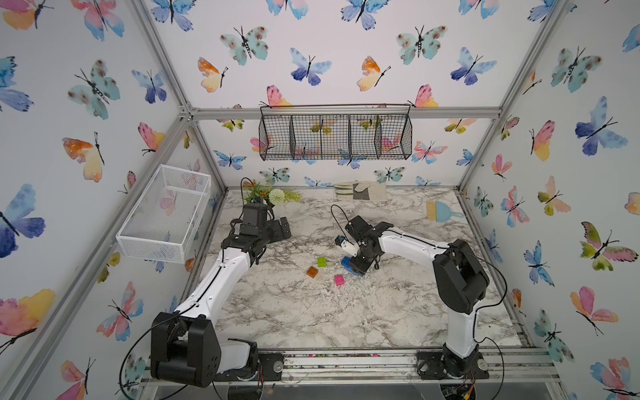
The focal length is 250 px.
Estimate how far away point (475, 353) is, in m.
0.659
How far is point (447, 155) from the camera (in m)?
1.131
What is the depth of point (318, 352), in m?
0.785
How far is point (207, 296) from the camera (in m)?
0.460
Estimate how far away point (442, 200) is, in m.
1.188
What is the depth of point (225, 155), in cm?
112.7
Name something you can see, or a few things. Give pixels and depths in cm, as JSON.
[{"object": "orange lego brick", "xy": [312, 272], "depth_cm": 94.3}, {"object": "potted flower plant", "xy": [272, 196], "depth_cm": 97.6}, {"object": "blue dustpan brush", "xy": [437, 211], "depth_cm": 114.0}]
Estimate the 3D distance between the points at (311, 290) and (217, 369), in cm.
47.2
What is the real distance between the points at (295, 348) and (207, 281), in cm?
44.9
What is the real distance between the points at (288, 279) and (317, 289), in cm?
11.9
